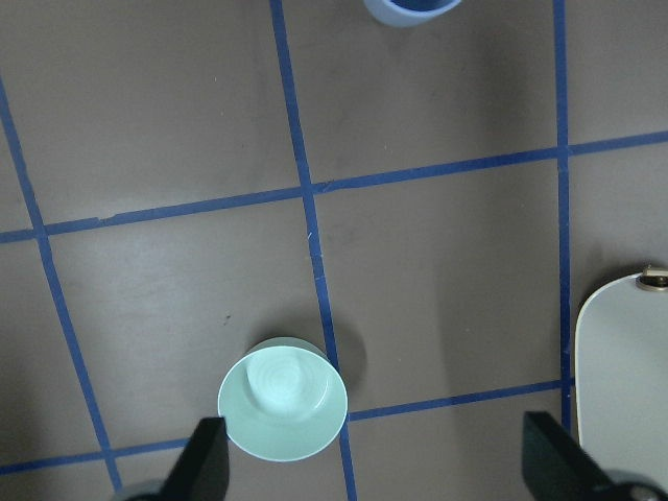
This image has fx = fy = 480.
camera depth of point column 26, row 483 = 50 cm
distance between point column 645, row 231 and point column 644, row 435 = 23 cm
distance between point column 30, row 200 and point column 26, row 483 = 30 cm
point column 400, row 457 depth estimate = 52 cm
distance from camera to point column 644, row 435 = 52 cm
